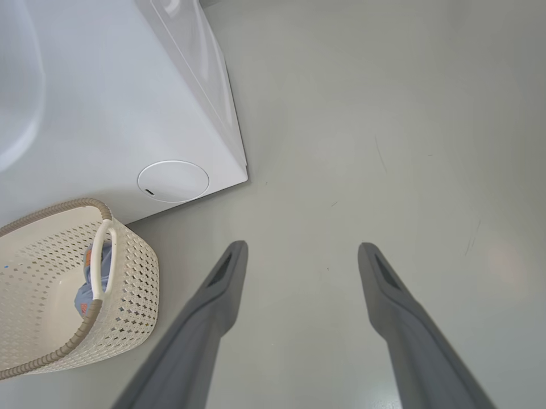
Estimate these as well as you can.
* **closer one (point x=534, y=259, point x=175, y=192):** point x=534, y=259
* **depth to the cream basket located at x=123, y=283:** 373 millimetres
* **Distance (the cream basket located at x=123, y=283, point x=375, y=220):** 350 millimetres
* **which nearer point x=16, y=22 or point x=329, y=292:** point x=16, y=22
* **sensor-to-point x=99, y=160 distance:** 387 millimetres
